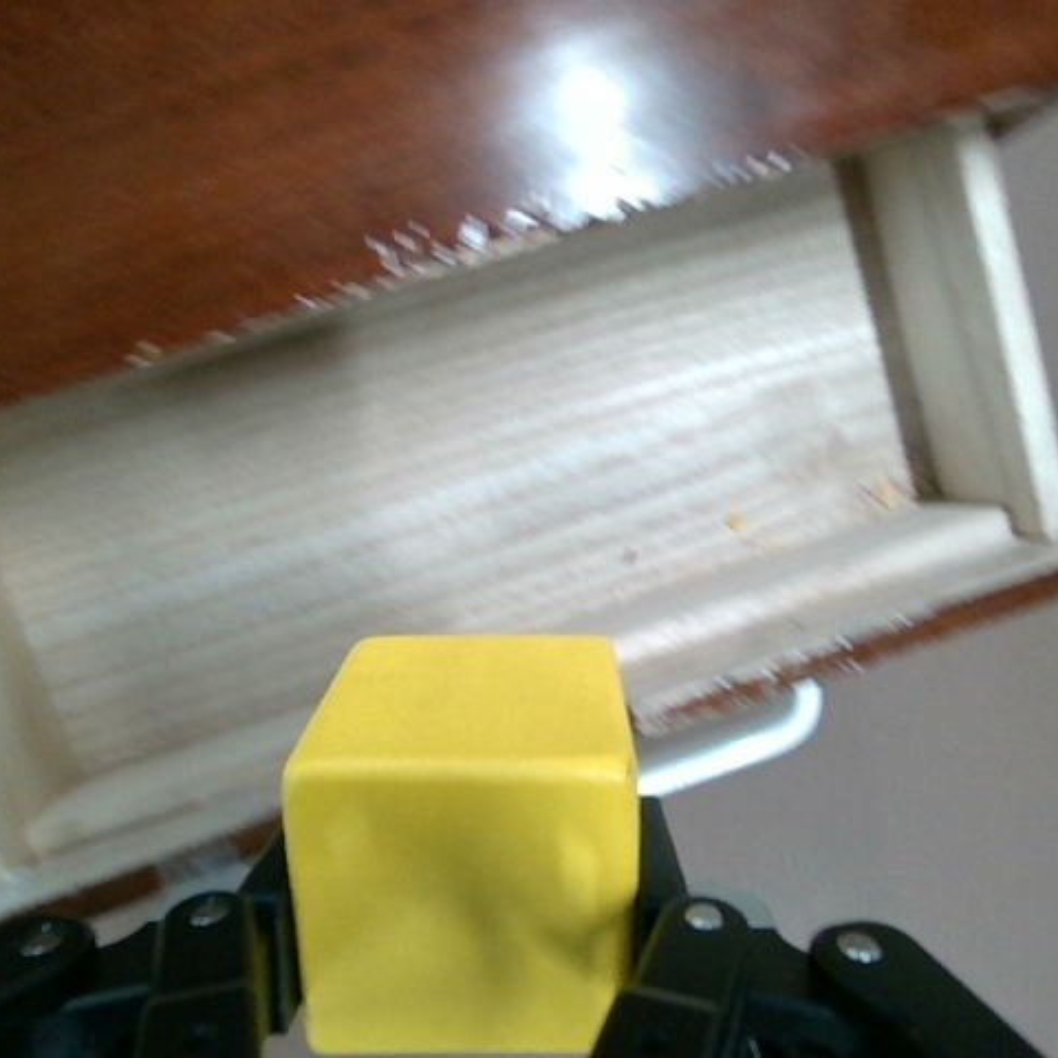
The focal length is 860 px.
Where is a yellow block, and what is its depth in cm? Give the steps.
Position in the image: (459, 794)
Endpoints: (287, 845), (635, 845)
Apparent size = 635 - 287 = 348 px
Physical size ≈ 5.1 cm
Distance from the camera = focal length × physical size / apparent size = 860 × 5.1 / 348 = 12.6 cm
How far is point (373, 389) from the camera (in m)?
0.271
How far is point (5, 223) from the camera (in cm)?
17.5
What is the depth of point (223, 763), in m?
0.263
